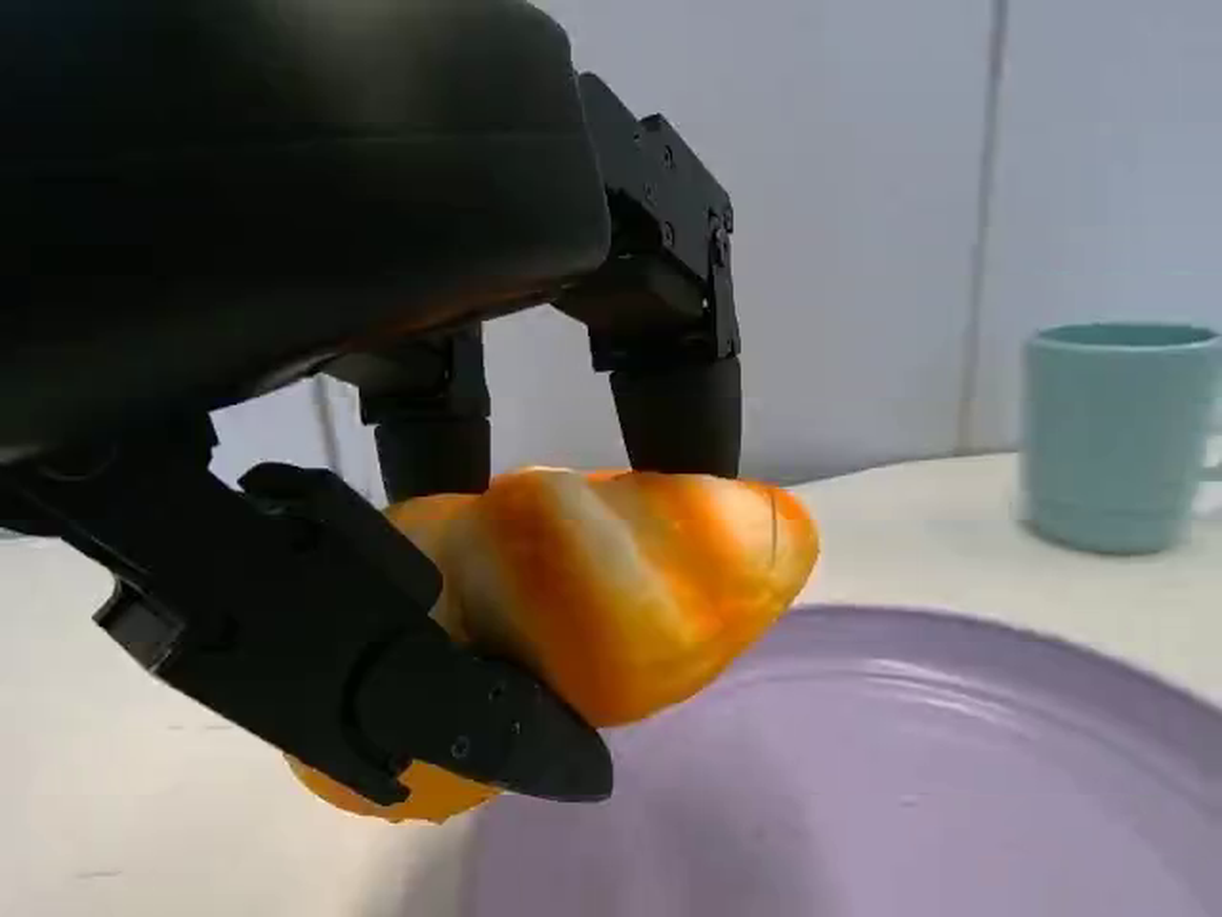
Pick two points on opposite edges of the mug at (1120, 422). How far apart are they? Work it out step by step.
Physical size ≈ 11.4 cm
Edge pixels: (1120, 323), (1120, 554)
Size in the image = 554 - 323 = 231 px
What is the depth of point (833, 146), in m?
0.409
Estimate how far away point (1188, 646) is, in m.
0.271
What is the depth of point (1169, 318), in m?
0.455
